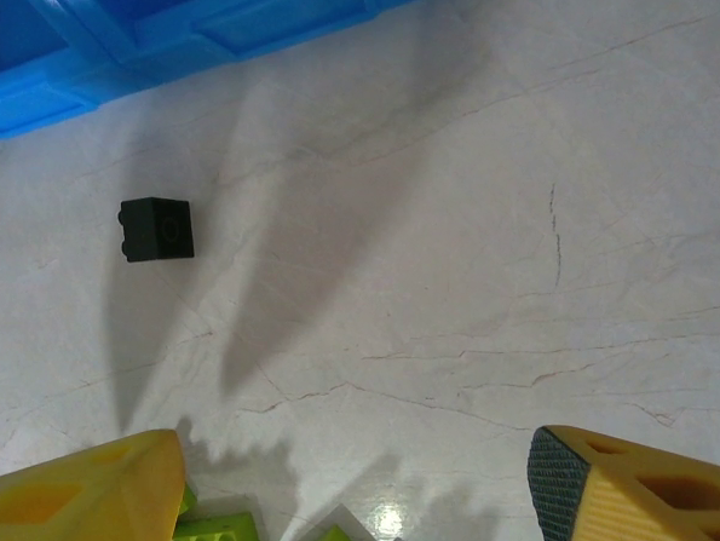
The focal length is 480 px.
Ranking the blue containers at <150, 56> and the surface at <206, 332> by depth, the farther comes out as the surface at <206, 332>.
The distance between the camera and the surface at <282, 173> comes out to 248 mm.
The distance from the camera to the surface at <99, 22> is 192 mm.
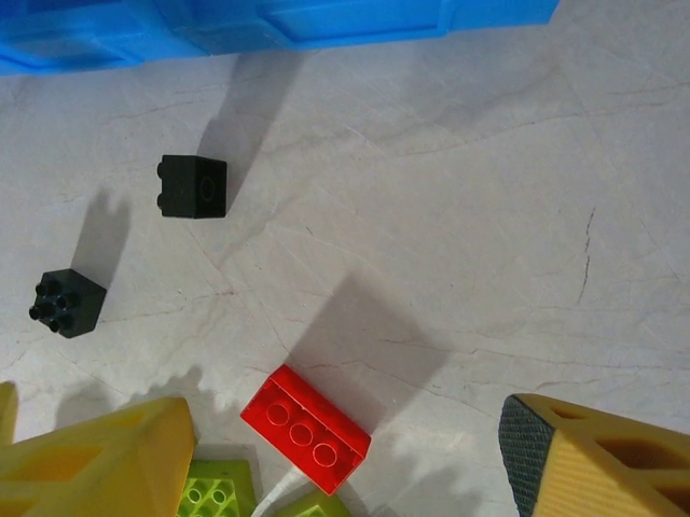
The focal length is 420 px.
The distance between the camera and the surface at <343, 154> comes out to 221 mm.
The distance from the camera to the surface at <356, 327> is 230 mm.
